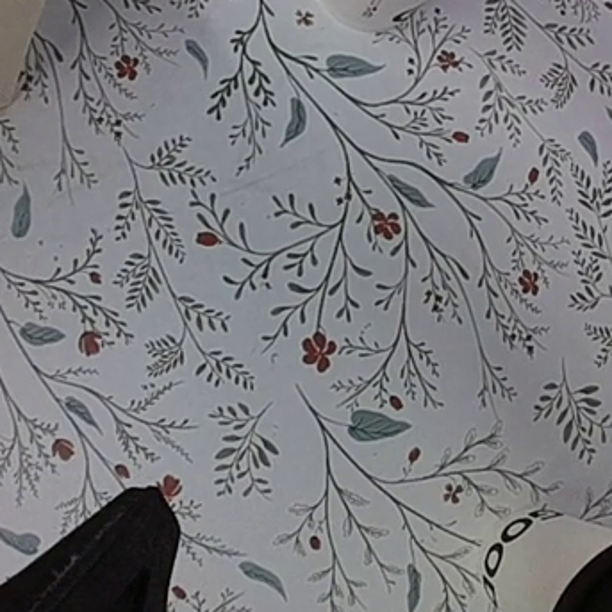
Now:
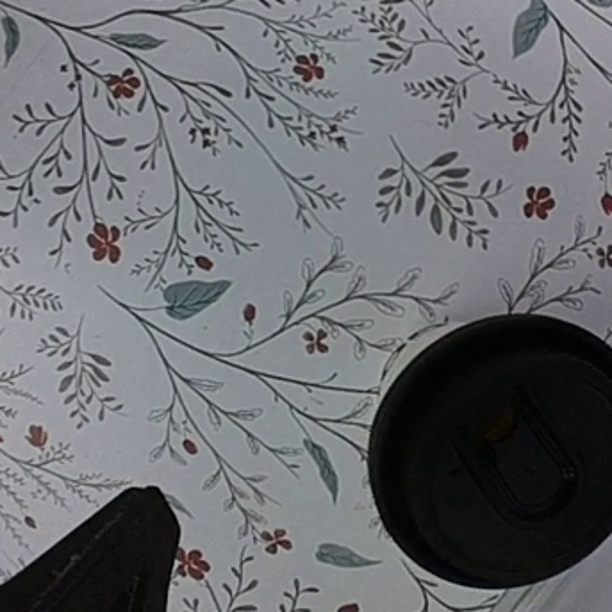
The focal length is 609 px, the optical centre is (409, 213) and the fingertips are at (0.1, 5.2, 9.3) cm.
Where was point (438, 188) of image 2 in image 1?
[577, 409]
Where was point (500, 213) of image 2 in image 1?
[607, 441]
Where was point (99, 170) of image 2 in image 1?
[338, 288]
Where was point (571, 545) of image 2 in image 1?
out of view
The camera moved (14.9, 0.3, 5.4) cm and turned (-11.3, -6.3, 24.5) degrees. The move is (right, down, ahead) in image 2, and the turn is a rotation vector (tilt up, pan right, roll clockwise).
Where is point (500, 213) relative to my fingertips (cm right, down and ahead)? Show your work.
Match in image 1: (607, 441)
Lens distortion: too large to triangulate
Depth ~ 28.9 cm
Right of the camera = (x - centre x) * depth / focal length = (500 - 409) * 28.9 / 609 = 4.3 cm
Down from the camera = (y - centre y) * depth / focal length = (213 - 213) * 28.9 / 609 = 0.0 cm
From the fingertips = (right, down, depth) - fingertips = (4.3, 0.0, 28.9) - (0.1, 5.2, 9.3) = (4.2, -5.2, 19.6) cm
Between the fingers? no
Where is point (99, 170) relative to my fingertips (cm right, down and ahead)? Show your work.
Match in image 1: (338, 288)
Lens distortion: too large to triangulate
Depth ~ 26.0 cm
Right of the camera ~ -14.6 cm
Down from the camera ~ -2.0 cm
From the fingertips = (right, down, depth) - fingertips = (-14.6, -2.0, 26.0) - (0.1, 5.2, 9.3) = (-14.7, -7.2, 16.7) cm
Between the fingers? no
